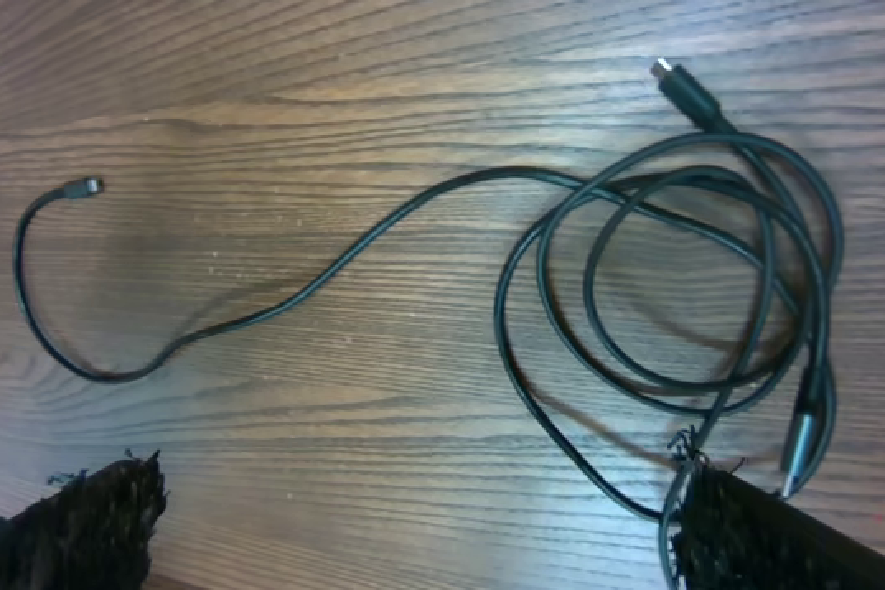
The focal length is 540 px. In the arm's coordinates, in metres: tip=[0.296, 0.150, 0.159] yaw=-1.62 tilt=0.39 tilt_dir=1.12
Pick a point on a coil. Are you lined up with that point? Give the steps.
Coil: at (678, 282)
Spot straight below the gripper: (556, 276)
Gap right in the image: about 0.051 m
Gap up in the image: about 0.003 m
Image right, in the arm's axes = (cos(yaw), sin(yaw)) = (cos(-1.62), sin(-1.62)) = (-0.049, -0.999)
Image up, in the arm's axes = (-sin(yaw), cos(yaw)) = (0.999, -0.049)
Move = gap right * image right + gap up * image up = 0.051 * (-0.049, -0.999) + 0.003 * (0.999, -0.049) = (0.000, -0.051) m
Target = tip + move = (0.296, 0.150) + (0.000, -0.051) = (0.296, 0.099) m
Length of the move = sqrt(0.000^2 + (-0.051)^2) = 0.051 m
Lined up (within 0.02 m)? 0.051 >= 0.02, so no
